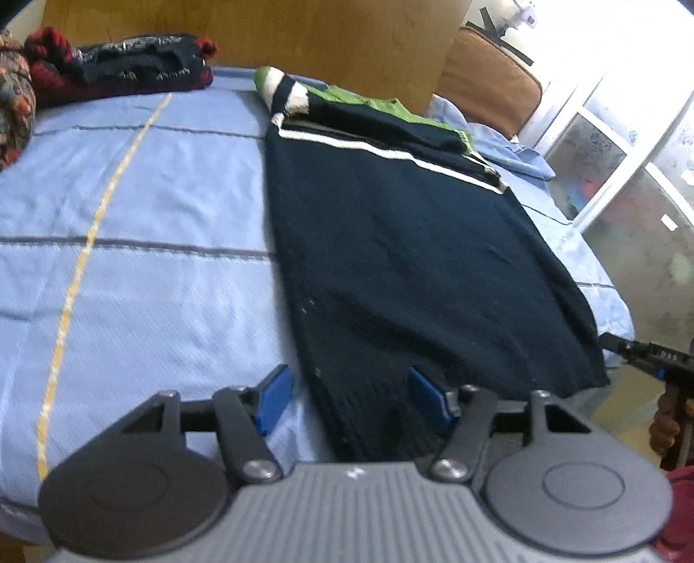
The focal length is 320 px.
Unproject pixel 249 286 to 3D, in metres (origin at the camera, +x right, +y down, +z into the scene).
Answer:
(-0.059, -0.006, 0.177)

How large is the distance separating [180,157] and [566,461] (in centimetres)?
29.2

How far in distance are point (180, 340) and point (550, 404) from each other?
0.156 metres

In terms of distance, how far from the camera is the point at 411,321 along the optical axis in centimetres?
19.0

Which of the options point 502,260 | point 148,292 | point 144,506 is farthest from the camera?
point 502,260

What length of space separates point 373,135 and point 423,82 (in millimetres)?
300

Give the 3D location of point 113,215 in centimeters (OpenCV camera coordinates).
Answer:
(-15.7, -5.3, 16.3)

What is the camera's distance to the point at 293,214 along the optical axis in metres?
0.218

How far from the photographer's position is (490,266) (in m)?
0.270

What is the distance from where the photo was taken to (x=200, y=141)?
9.48 inches

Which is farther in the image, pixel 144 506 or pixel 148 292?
pixel 148 292

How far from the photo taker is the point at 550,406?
77 mm

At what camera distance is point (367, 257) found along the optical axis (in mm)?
218

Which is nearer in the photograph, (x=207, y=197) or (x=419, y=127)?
(x=207, y=197)

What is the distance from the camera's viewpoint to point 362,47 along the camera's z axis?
44.8 cm

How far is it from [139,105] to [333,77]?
1.192 ft

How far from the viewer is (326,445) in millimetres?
137

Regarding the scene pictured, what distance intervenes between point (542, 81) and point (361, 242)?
786 millimetres

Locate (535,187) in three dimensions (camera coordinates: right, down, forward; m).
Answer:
(0.399, -0.239, 0.598)

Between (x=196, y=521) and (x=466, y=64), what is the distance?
0.745 metres

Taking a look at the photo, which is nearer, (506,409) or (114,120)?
(506,409)

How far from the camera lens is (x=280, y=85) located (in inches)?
12.69

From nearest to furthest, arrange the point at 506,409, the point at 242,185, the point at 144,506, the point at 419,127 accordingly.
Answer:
the point at 144,506 → the point at 506,409 → the point at 242,185 → the point at 419,127
